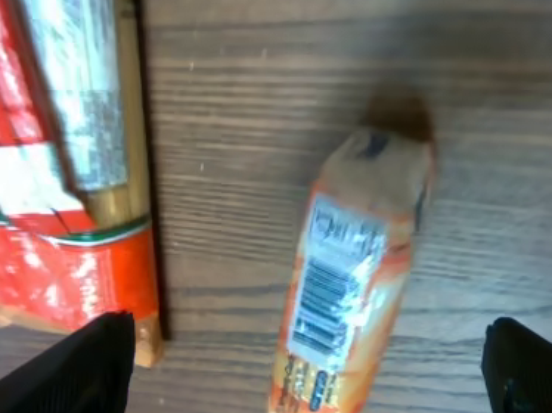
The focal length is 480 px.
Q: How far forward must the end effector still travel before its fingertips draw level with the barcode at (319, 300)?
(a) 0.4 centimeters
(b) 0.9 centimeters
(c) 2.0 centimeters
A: (c) 2.0 centimeters
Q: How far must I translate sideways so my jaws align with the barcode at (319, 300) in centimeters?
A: 0.2 centimeters to the right.
